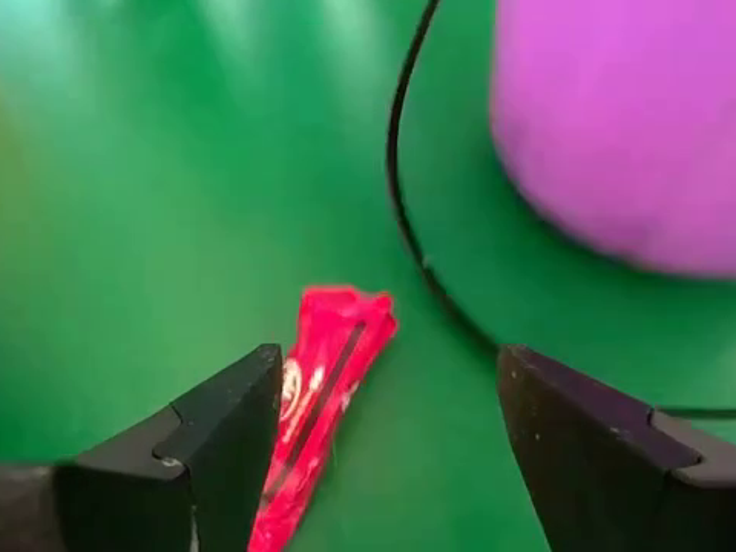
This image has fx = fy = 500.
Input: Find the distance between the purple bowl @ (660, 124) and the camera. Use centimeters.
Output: Seen from the camera, the purple bowl @ (660, 124) lies at a depth of 13.7 cm.
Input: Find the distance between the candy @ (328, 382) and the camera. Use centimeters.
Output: Seen from the camera, the candy @ (328, 382) lies at a depth of 16.2 cm.
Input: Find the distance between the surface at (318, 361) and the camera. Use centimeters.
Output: Seen from the camera, the surface at (318, 361) lies at a depth of 16.4 cm.
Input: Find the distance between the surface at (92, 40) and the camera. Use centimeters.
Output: Seen from the camera, the surface at (92, 40) lies at a depth of 30.1 cm.
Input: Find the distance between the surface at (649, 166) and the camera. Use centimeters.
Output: Seen from the camera, the surface at (649, 166) lies at a depth of 15.0 cm.
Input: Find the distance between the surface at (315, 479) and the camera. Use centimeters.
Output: Seen from the camera, the surface at (315, 479) lies at a depth of 15.6 cm.
